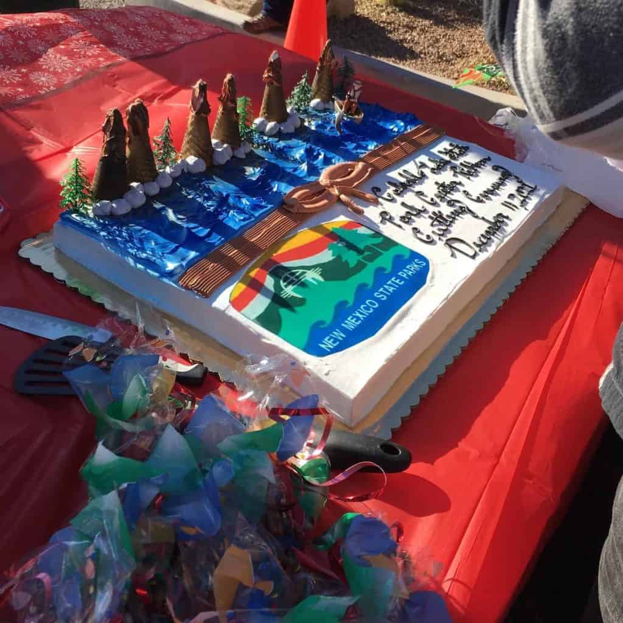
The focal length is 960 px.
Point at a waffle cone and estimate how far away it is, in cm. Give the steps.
Pixel: (198, 139)
Opposite edges: (195, 112), (206, 165)
Apparent size = sqrt((206 - 195)^2 + (165 - 112)^2) = 54 px
Physical size: about 7.6 cm
Depth = focal length * physical size / apparent size = 960 * 7.6 / 54 = 135.1 cm
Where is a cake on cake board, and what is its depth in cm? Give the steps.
Pixel: (373, 226)
Opposite edges: (179, 334), (546, 181)
Apparent size = sqrt((546 - 179)^2 + (334 - 181)^2) = 398 px
Physical size: about 54.3 cm
Depth = focal length * physical size / apparent size = 960 * 54.3 / 398 = 131.0 cm
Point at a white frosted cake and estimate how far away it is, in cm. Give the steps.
Pixel: (353, 267)
Opposite edges: (76, 260), (554, 208)
Apparent size = sqrt((554 - 76)^2 + (260 - 208)^2) = 481 px
Physical size: about 61.2 cm
Depth = focal length * physical size / apparent size = 960 * 61.2 / 481 = 122.1 cm
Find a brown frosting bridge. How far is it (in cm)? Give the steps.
Pixel: (303, 209)
Opposite edges: (183, 286), (432, 127)
Apparent size = sqrt((432 - 183)^2 + (286 - 127)^2) = 295 px
Physical size: about 40.1 cm
Depth = focal length * physical size / apparent size = 960 * 40.1 / 295 = 130.5 cm
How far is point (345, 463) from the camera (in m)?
1.033
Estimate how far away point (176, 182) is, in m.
1.330
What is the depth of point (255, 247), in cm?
122.7
